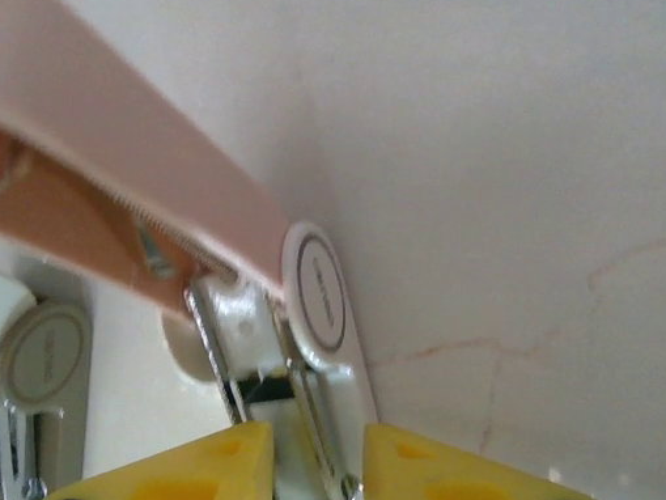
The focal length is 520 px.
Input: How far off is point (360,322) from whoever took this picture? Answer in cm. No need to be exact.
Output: 10 cm
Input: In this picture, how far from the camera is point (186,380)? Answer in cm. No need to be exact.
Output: 12 cm
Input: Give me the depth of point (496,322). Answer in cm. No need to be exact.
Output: 10 cm
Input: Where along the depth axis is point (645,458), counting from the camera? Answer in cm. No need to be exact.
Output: 9 cm
